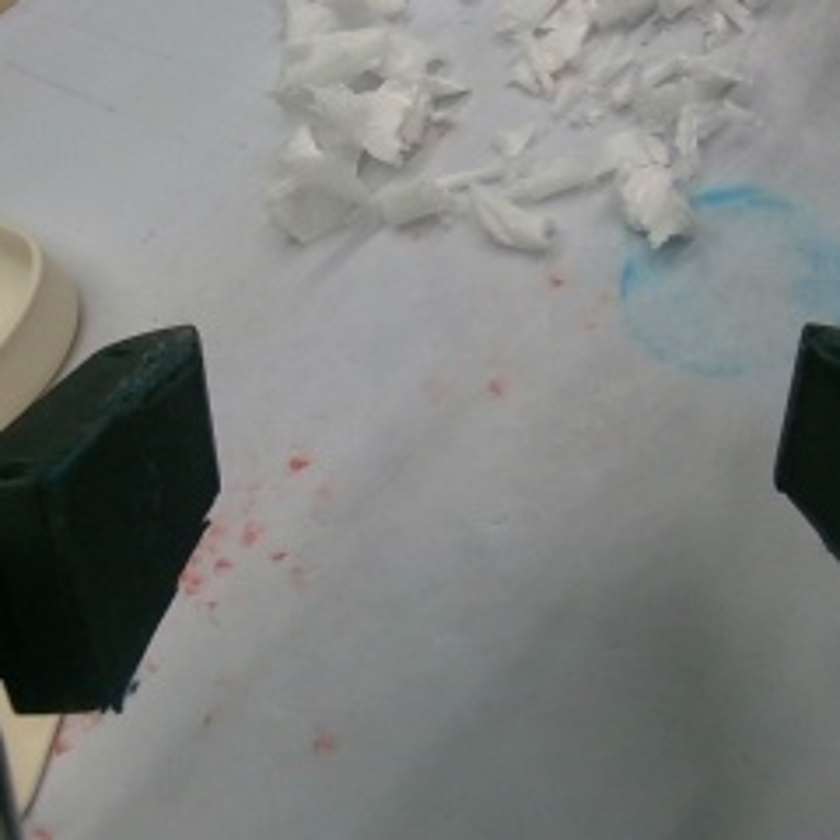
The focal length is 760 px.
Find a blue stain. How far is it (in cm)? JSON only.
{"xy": [722, 292], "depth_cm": 15.4}
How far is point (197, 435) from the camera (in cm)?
10.0
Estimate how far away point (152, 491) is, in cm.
8.7
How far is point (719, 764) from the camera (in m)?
0.111
